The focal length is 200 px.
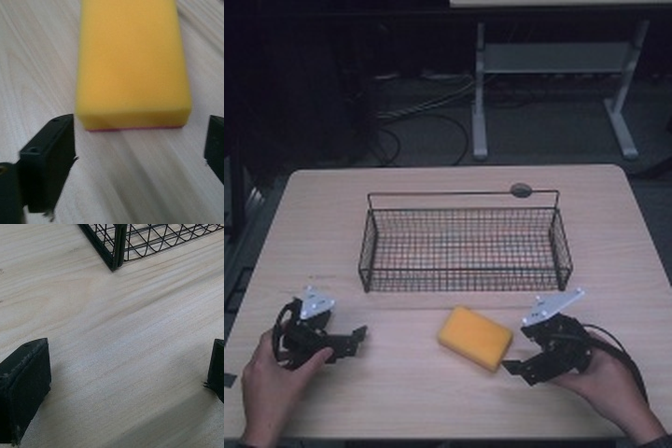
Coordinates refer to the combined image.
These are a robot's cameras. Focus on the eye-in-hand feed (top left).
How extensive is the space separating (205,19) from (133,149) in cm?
12.7

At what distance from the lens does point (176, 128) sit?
140 millimetres

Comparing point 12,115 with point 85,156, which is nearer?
point 85,156

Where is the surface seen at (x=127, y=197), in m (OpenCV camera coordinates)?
(0.010, 0.054, 0.129)

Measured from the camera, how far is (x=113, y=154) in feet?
0.458

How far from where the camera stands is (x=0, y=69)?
181 millimetres

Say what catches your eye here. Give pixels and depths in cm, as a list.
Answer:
- sponge [133, 60]: 13.1 cm

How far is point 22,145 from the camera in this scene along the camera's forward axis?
0.152m

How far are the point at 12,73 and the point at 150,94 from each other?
0.410ft

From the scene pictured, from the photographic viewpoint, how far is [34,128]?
0.511 feet

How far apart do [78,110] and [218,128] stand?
8.0 cm

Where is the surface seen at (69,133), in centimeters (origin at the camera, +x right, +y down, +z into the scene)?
(-1.8, 0.9, 8.6)

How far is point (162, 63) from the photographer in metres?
0.128

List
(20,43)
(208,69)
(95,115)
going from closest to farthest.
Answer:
(95,115) → (208,69) → (20,43)

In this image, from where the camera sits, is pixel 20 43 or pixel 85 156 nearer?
pixel 85 156

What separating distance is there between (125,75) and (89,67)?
25mm

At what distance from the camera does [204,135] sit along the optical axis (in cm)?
13.5

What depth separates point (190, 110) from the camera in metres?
0.118
